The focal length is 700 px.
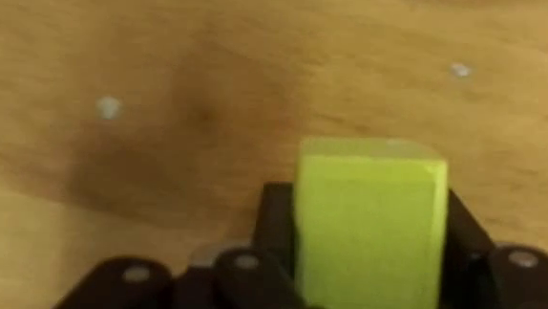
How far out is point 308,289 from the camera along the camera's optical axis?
14.6 centimetres

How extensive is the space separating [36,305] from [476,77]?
0.471 ft

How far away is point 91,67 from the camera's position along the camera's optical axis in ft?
0.624

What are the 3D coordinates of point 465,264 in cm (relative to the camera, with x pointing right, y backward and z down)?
(3.8, -14.3, 2.2)

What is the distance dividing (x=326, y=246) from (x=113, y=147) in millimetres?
77

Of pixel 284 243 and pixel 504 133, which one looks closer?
pixel 284 243

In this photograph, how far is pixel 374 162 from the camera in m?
0.142

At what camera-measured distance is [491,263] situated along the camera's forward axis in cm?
13.5

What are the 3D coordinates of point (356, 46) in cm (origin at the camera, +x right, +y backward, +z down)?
(2.3, -20.1, -3.1)

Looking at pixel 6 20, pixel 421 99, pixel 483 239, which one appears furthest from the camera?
pixel 421 99

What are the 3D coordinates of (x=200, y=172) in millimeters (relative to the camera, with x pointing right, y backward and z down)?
(-21, -199, 5)

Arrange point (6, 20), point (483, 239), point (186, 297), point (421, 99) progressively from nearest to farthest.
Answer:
point (186, 297) → point (483, 239) → point (6, 20) → point (421, 99)

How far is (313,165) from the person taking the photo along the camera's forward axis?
14.3cm

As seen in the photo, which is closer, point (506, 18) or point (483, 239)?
point (483, 239)

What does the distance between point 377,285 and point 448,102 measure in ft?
0.266

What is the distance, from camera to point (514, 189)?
21.5 cm

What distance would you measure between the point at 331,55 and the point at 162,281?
0.103 meters

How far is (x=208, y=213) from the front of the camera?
0.660 feet

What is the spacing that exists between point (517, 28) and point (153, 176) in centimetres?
11.4

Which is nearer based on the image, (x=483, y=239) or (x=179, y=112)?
(x=483, y=239)

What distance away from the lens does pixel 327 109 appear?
203mm

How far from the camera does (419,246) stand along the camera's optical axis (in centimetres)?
14.4

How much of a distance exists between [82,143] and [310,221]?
0.261 ft
